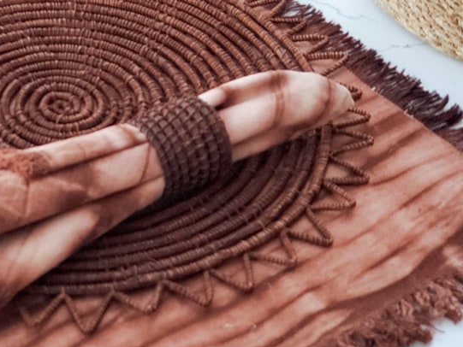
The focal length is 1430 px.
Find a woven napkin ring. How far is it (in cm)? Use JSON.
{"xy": [186, 144], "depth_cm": 71.0}
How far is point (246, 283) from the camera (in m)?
0.69
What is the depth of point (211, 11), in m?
0.84
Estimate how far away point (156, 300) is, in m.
0.68
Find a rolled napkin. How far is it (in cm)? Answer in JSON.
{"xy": [74, 197], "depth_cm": 67.9}
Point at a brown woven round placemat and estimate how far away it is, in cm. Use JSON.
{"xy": [47, 91], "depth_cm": 78.1}
